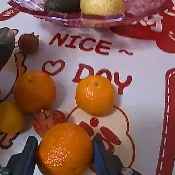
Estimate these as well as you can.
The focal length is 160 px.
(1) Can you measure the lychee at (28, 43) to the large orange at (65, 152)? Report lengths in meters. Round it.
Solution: 0.17 m
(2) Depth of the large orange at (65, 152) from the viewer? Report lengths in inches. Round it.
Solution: 4 in
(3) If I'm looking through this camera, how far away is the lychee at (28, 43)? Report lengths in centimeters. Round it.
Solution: 22 cm
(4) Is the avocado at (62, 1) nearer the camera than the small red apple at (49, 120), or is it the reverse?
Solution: the small red apple
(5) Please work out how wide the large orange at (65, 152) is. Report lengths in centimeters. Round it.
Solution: 4 cm
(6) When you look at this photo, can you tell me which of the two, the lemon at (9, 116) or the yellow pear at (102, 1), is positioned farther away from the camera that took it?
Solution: the yellow pear
